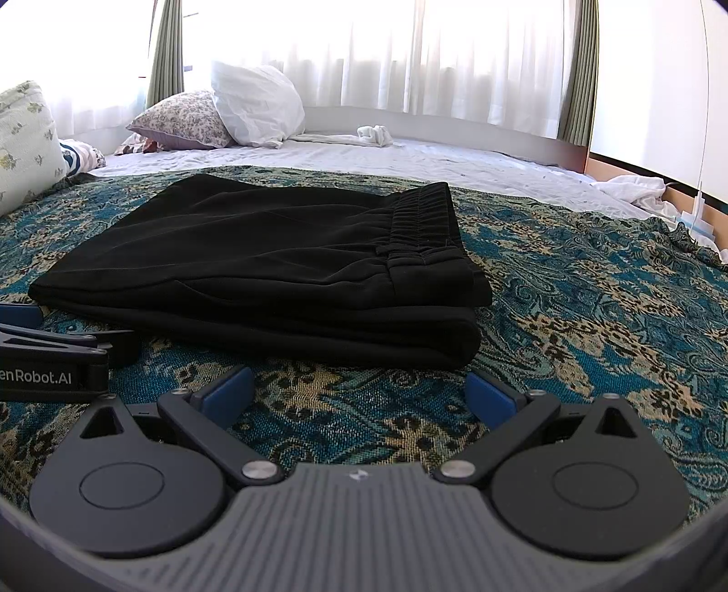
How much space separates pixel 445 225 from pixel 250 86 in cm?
103.8

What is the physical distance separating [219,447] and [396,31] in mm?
1786

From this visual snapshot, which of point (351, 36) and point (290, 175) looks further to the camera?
point (351, 36)

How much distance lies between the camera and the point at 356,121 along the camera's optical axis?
1.528m

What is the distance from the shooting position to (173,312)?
0.170 meters

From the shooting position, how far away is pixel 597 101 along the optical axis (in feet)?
3.770

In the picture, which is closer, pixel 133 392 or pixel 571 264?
pixel 133 392

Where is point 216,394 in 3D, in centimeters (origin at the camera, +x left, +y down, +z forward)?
(4.6, 3.3, 9.8)

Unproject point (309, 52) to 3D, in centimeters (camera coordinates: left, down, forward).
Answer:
(25.3, -118.6, 137.9)

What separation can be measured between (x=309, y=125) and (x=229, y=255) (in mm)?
1566

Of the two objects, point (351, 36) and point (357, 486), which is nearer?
point (357, 486)

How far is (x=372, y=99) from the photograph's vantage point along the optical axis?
4.835 feet

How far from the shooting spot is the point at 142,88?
1333mm

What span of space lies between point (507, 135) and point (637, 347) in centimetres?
163.6

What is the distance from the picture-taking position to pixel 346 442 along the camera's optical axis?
0.407 ft

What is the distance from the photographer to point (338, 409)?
5.48 inches

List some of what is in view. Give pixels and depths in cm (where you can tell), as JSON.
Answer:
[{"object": "white sheet", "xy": [410, 155]}, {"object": "pants", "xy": [255, 269], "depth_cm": 18.5}, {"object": "pillows", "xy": [255, 105], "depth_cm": 97.1}, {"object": "waistband", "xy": [423, 219], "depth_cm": 26.1}]

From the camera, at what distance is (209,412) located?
0.090m
